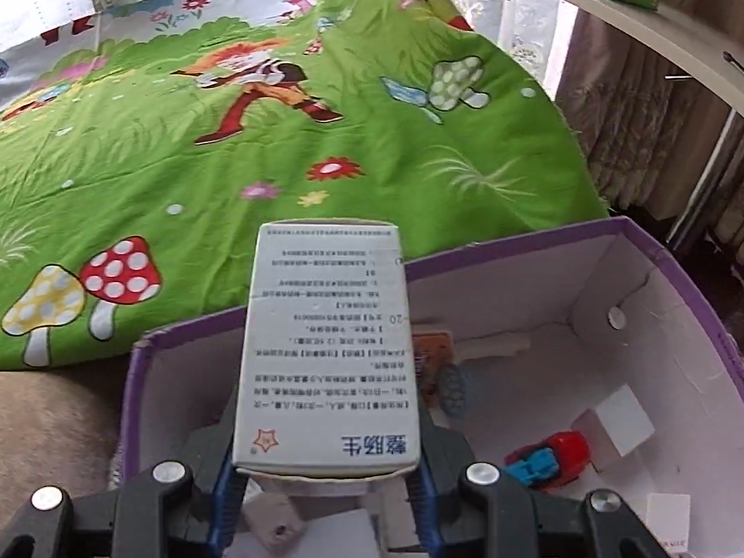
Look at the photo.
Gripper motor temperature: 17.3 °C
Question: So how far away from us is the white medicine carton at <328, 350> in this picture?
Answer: 9.4 cm

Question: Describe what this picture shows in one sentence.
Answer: A gripper holds a white carton with upside-down Chinese text above a purple-edged bin of small items, beside a green cloth printed with cartoon mushrooms and flowers.

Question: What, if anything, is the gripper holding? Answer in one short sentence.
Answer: It is holding a white carton with Chinese text printed on it.

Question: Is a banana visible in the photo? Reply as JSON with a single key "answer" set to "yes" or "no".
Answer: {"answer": "no"}

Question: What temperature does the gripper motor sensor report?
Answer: 17.3 °C

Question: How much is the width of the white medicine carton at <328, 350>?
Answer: 3.9 cm

